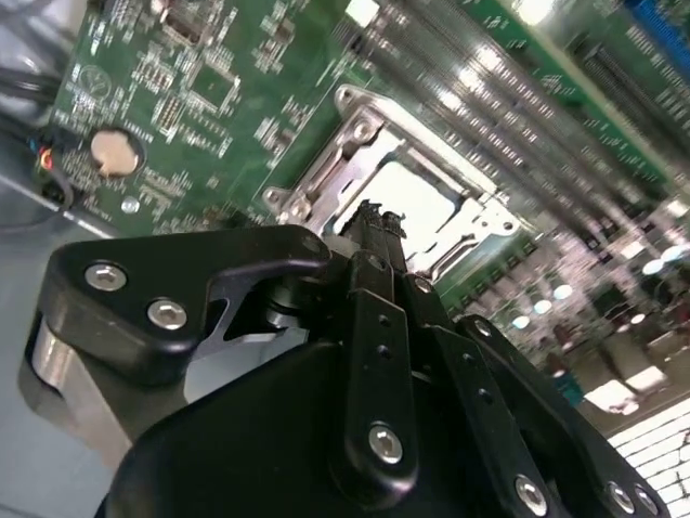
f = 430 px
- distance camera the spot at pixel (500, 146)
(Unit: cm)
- Roughly 17.7 cm
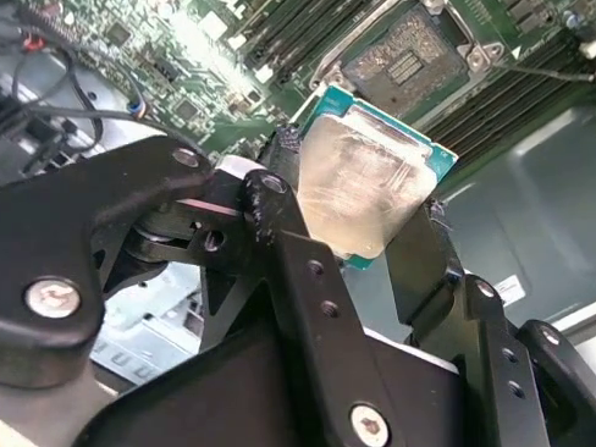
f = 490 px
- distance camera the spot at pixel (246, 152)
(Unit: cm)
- Roughly 33.1 cm
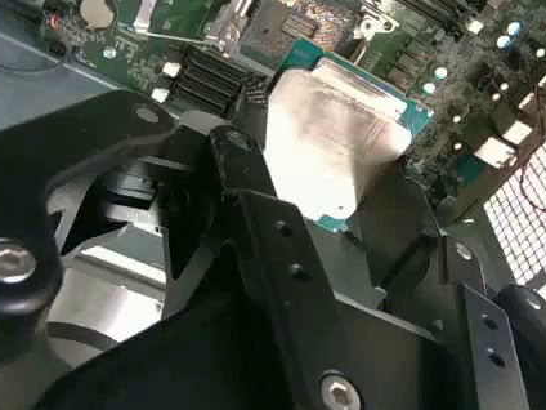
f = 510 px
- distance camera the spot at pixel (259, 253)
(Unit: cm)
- Roughly 7.8 cm
